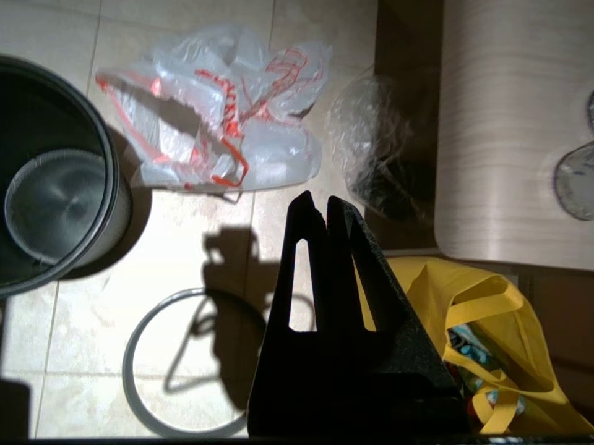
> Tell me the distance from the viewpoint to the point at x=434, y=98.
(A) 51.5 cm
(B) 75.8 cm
B
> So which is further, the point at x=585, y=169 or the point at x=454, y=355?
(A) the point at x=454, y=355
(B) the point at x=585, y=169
A
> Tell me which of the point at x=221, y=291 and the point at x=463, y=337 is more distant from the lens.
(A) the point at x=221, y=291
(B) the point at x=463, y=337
A
